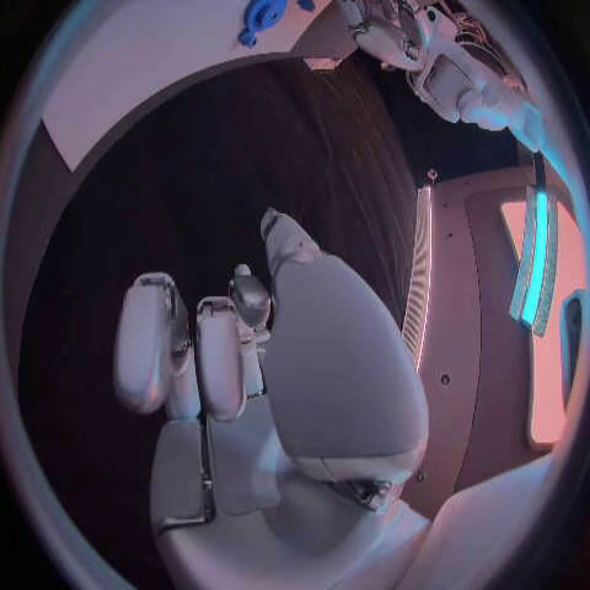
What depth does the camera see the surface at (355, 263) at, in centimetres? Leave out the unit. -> 100.3
